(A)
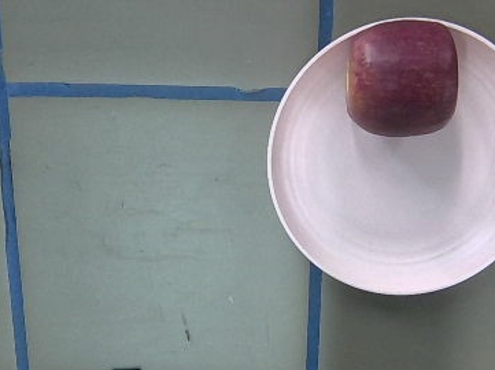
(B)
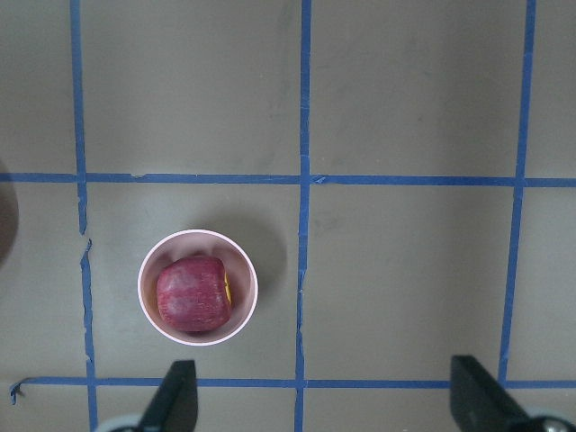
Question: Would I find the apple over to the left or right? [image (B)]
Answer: Left.

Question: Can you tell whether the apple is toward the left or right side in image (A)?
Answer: Right.

